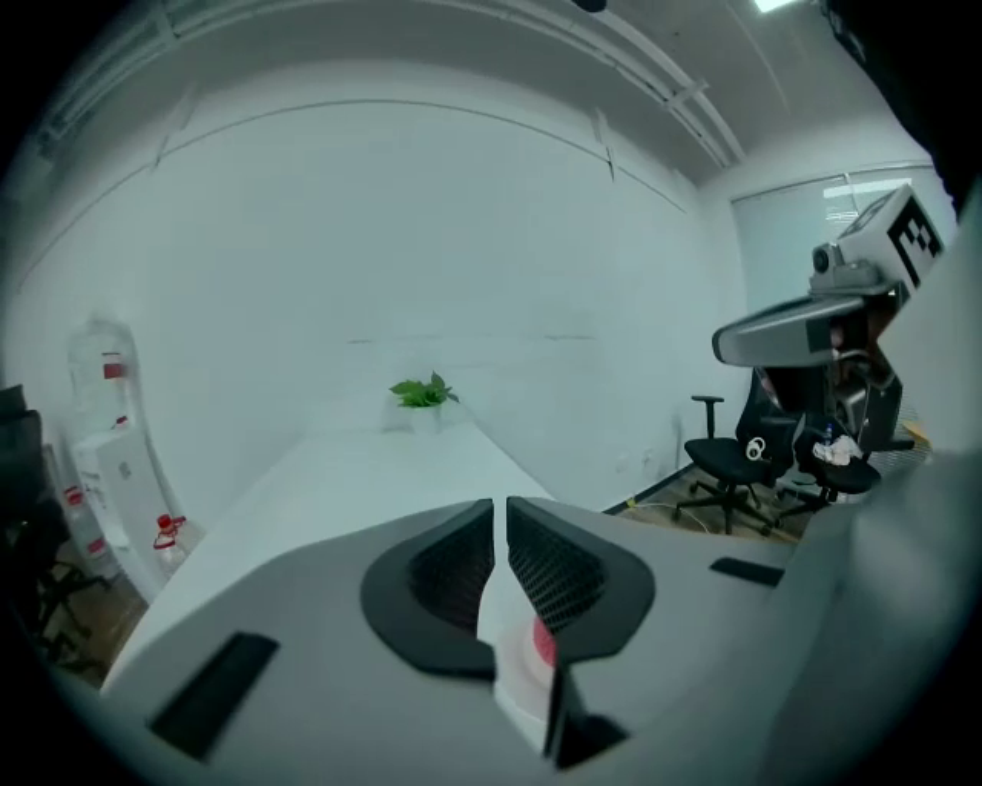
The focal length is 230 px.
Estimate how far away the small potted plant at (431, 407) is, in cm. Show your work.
Actual size ≈ 15.5 cm
Edge pixels: (417, 381), (441, 424)
Size in the image = √((441 - 417)² + (424 - 381)²) = 49 px
Depth = focal length × actual size / size in the image = 230 × 15.5 / 49 = 72.8 cm
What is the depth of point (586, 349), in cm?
101.5
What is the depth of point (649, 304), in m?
1.147
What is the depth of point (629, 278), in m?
1.071
